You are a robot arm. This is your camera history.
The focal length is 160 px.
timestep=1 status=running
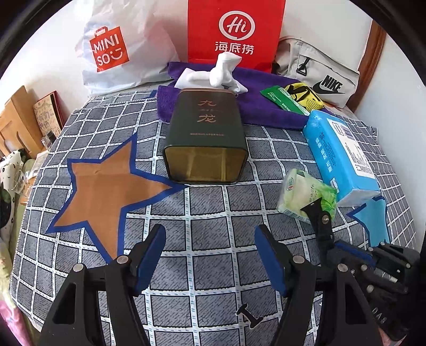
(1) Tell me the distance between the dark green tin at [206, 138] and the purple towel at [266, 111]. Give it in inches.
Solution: 5.8 in
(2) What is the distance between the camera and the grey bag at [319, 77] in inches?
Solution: The camera is 12.5 in from the grey bag at [319, 77].
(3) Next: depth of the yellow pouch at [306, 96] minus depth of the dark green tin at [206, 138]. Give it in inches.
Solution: Around 6.2 in deeper.
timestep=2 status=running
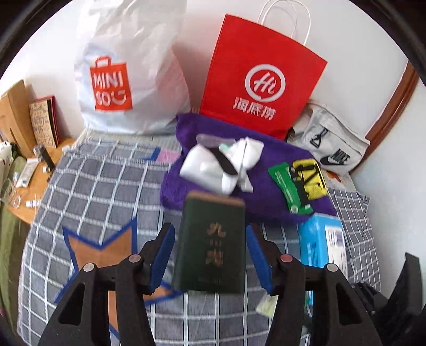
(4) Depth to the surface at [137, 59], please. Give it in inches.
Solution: Approximately 6.4 in.
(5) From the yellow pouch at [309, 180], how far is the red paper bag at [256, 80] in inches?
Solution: Estimated: 9.9 in.
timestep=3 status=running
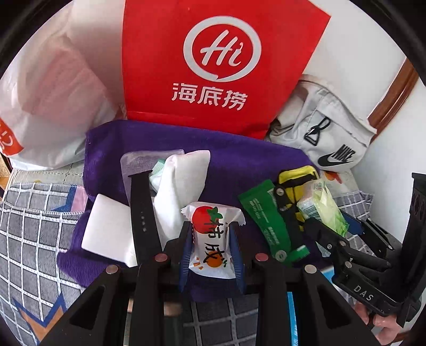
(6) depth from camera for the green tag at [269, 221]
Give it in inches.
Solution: Maybe 8.0 in.
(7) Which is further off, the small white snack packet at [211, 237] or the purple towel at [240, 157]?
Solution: The purple towel lies farther out.
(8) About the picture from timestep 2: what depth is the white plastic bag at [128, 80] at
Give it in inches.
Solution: Approximately 7.3 in.
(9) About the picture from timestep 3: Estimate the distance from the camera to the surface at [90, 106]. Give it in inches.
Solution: I'd say 5.8 in.
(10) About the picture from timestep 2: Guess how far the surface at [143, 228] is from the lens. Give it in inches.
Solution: 8.5 in or so.
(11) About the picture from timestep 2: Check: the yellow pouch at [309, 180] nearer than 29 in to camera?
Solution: Yes.
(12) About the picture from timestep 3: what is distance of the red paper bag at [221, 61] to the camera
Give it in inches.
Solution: The depth is 5.6 in.
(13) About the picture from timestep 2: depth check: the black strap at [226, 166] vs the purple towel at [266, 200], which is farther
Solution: I'd go with the purple towel.
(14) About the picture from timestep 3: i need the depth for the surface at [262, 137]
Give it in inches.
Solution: Maybe 10.4 in.
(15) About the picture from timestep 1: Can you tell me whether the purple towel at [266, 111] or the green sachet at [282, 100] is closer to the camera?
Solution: Pretty sure it's the purple towel.
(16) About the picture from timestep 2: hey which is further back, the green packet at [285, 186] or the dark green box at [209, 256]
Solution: The green packet is the farther one.
